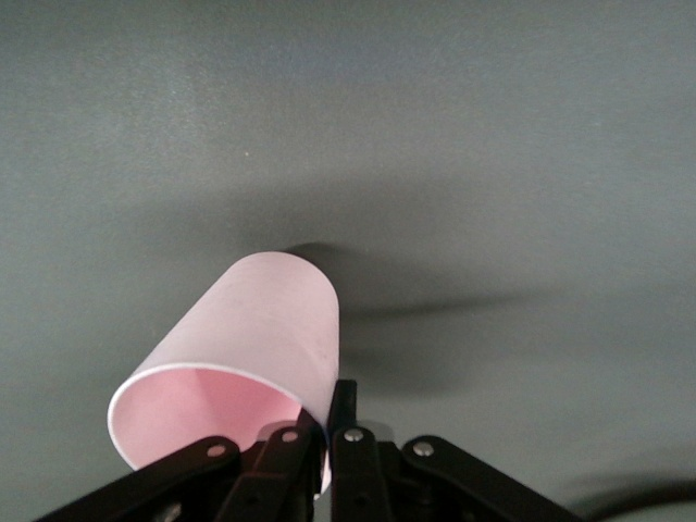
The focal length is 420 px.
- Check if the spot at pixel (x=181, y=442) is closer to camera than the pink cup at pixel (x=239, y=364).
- no
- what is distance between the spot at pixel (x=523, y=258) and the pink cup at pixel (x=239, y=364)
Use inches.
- 5.4 inches
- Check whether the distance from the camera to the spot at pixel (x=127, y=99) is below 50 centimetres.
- yes
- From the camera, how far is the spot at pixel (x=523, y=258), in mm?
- 192 millimetres
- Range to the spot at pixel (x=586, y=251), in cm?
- 18.8 centimetres
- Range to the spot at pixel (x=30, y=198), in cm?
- 21.0 centimetres
